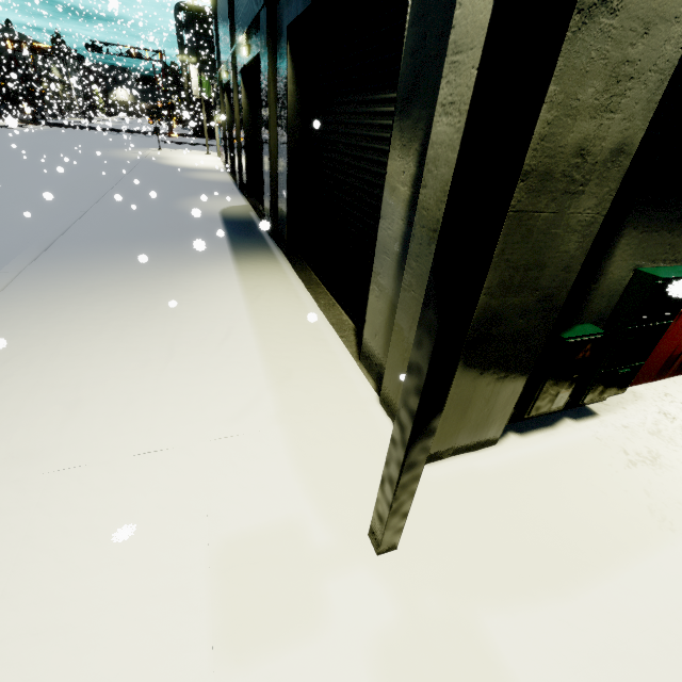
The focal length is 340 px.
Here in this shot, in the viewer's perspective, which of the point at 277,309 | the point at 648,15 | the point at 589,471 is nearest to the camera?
the point at 648,15

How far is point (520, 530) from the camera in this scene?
2873mm

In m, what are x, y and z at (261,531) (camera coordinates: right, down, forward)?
(-0.62, 1.49, 2.67)

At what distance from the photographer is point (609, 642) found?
7.47 ft

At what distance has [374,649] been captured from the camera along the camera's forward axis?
6.96 ft

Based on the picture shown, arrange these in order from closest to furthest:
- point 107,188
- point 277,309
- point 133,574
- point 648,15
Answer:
point 648,15, point 133,574, point 277,309, point 107,188

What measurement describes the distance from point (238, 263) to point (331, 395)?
4802mm

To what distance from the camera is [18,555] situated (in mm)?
2389

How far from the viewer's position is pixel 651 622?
2391 mm

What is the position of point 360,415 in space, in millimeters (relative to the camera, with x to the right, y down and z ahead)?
(224, 843, 3881)

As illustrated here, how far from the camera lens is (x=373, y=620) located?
2.25 m

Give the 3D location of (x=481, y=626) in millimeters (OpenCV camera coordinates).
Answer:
(934, 1900, 2273)

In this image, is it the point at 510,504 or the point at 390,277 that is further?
the point at 390,277

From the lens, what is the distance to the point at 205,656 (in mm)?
2020

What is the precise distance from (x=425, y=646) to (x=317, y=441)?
1791mm

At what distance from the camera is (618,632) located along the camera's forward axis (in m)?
2.32

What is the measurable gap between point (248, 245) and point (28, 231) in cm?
592

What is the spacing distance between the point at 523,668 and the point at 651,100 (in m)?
3.56

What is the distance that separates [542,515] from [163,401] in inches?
155

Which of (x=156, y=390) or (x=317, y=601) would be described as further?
(x=156, y=390)

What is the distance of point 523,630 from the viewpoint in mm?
2281

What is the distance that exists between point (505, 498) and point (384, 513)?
1.46 metres

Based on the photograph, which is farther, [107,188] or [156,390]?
[107,188]
